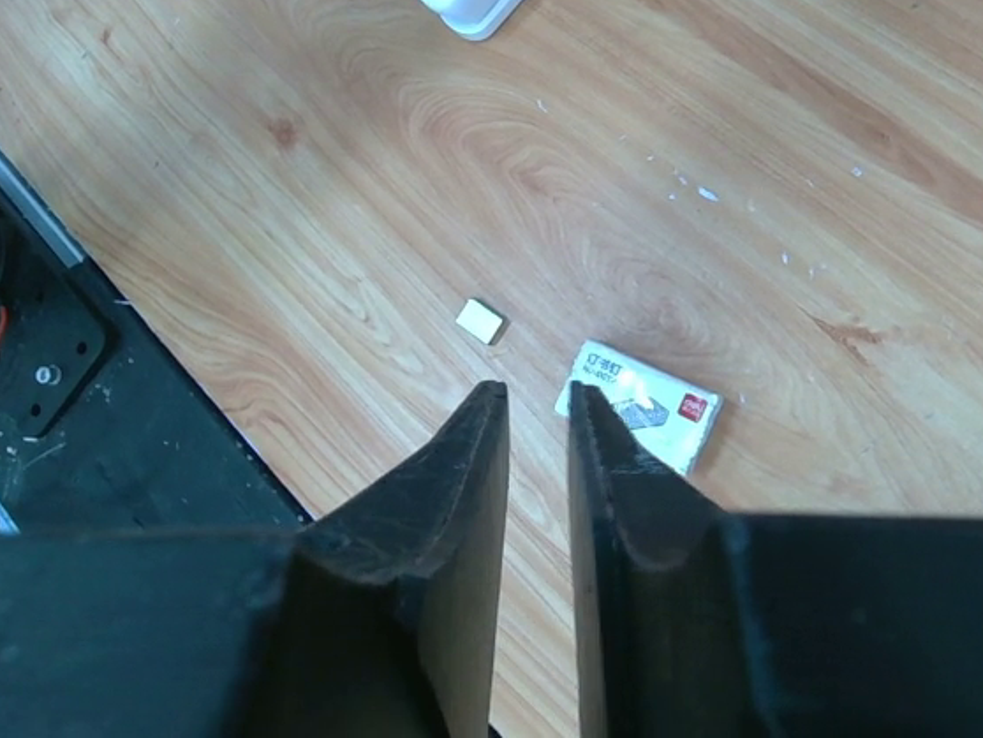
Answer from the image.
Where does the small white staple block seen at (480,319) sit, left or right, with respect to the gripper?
left
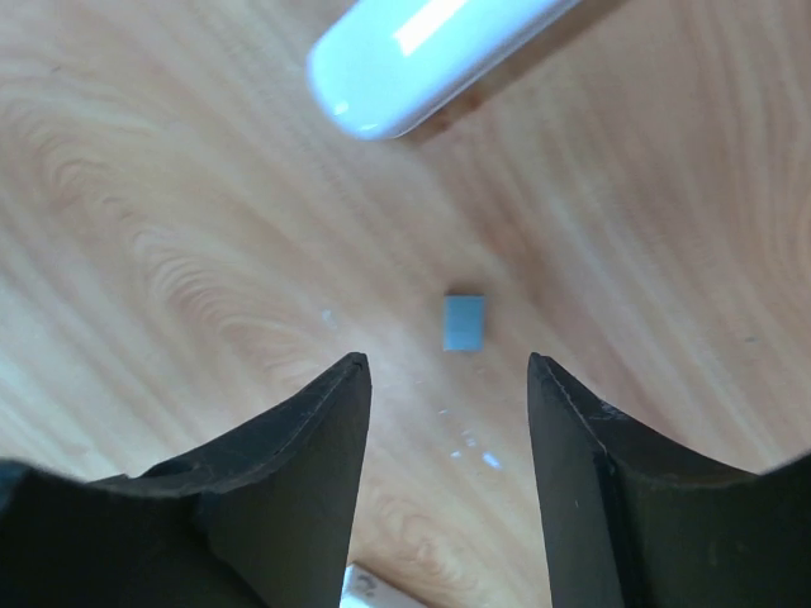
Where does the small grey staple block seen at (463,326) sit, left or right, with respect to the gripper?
right
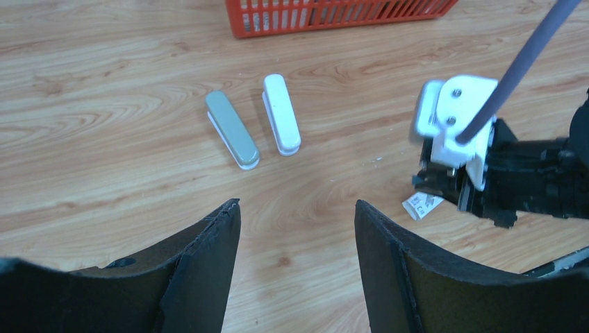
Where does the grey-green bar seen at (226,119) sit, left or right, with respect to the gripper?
left
